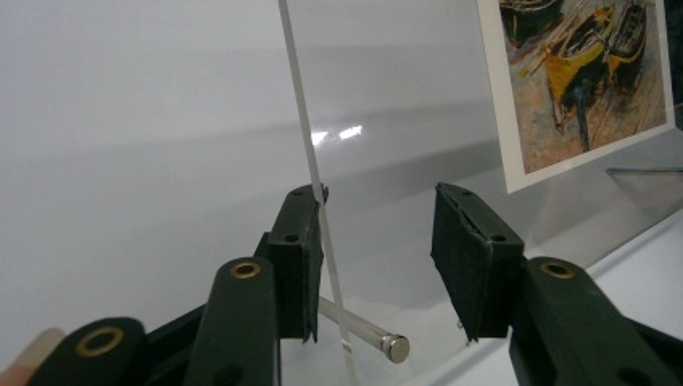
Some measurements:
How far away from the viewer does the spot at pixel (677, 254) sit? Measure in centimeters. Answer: approx. 25.4 centimeters
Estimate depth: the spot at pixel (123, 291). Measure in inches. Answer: approx. 5.4 inches
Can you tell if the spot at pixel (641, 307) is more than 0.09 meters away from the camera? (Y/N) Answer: Y
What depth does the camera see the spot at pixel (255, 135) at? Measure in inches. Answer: approx. 8.4 inches
